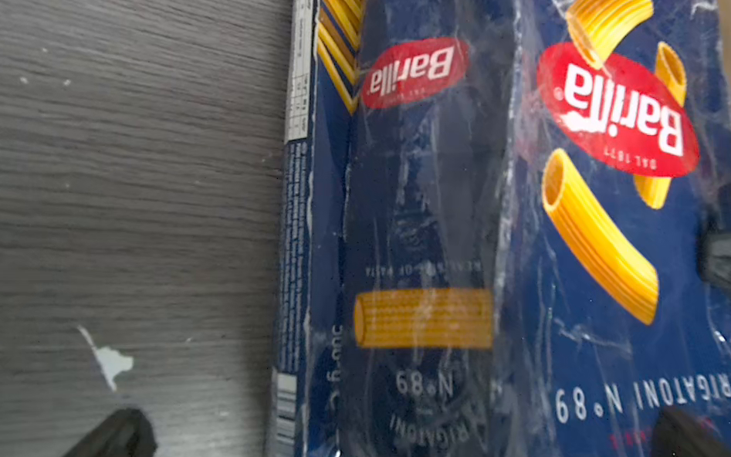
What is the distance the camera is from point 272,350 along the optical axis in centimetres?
18.4

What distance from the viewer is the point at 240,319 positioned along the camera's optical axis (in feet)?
0.620

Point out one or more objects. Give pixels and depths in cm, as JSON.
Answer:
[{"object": "spaghetti box", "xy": [314, 102], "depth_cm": 16.7}]

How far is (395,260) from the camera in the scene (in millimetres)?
135

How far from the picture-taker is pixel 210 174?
0.606 feet

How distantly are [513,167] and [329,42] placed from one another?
85mm

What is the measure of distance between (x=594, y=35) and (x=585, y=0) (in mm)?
12

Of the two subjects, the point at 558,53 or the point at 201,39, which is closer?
the point at 558,53

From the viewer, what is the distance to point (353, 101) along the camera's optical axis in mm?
169

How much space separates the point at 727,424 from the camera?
161 mm

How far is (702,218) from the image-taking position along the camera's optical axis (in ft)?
0.572

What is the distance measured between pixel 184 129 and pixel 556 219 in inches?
4.95

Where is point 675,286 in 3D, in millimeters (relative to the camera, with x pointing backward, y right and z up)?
(-163, 98, -16)

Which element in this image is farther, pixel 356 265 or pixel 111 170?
pixel 111 170

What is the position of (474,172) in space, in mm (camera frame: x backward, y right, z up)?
(-118, 26, 13)

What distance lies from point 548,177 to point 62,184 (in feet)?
0.476

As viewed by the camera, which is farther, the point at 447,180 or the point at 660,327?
the point at 660,327

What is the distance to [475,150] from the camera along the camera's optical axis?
11.8cm
